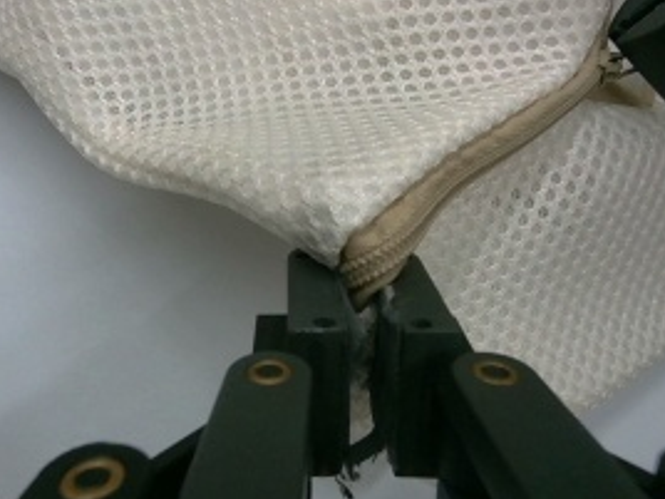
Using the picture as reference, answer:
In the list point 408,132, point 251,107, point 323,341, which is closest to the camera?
point 323,341

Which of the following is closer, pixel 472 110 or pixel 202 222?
pixel 472 110

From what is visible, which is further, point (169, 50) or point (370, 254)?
point (169, 50)

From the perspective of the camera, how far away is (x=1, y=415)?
127 mm

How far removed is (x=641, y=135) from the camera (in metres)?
0.148

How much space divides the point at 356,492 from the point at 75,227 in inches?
4.41

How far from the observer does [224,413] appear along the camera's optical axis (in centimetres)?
6.2

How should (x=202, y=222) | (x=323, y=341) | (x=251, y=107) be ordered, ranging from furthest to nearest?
(x=202, y=222) > (x=251, y=107) > (x=323, y=341)

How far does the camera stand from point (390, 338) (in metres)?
0.082

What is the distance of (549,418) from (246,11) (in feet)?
0.402

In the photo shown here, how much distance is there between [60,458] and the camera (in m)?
0.057

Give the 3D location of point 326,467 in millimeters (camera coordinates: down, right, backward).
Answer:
(31, -1, -77)

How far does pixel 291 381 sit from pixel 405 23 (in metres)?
0.105

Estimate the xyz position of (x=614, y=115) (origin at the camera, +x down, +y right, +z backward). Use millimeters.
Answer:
(-35, 72, -142)

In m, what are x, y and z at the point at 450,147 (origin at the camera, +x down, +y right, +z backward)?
(-0.019, 0.021, -0.099)

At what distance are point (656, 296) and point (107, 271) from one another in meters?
0.165

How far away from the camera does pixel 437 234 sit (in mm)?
123

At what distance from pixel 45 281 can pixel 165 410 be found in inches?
2.03

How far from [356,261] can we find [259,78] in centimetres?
6.9

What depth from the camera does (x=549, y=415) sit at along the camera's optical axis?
63mm

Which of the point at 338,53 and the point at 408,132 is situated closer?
the point at 408,132

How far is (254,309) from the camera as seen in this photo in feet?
0.529

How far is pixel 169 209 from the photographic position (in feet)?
0.570
